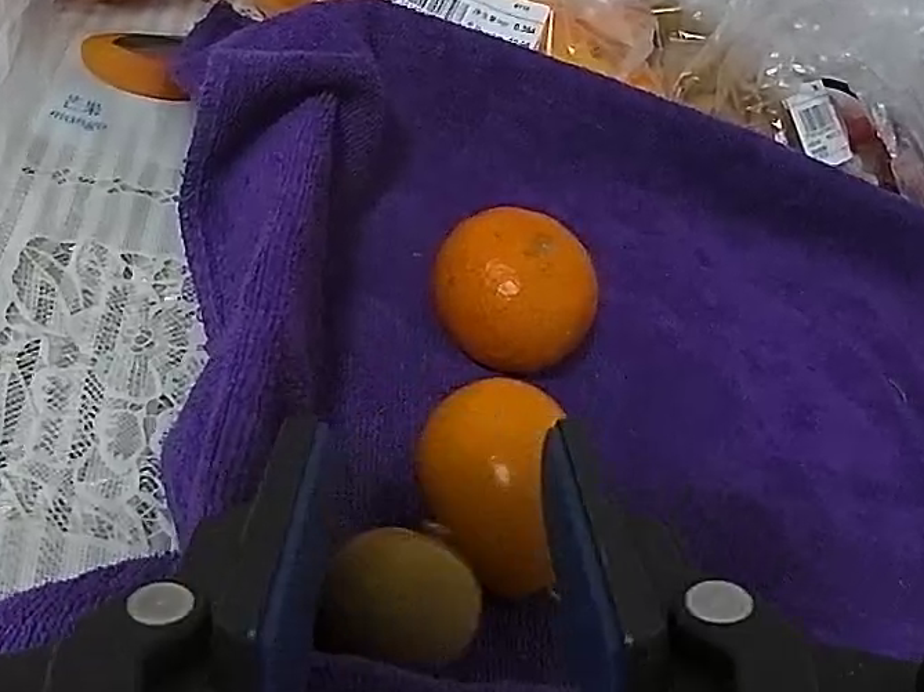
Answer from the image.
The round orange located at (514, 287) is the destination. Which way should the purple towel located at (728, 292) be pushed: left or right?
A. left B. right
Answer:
A
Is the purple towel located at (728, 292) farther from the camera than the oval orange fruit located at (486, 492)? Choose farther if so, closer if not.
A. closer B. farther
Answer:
B
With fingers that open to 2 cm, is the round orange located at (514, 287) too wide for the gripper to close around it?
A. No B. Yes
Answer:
B
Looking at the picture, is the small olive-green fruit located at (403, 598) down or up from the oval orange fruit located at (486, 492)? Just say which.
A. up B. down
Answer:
B
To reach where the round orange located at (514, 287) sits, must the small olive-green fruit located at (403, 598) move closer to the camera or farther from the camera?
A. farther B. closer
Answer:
A
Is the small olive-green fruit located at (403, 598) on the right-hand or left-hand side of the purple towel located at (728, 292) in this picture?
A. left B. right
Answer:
A
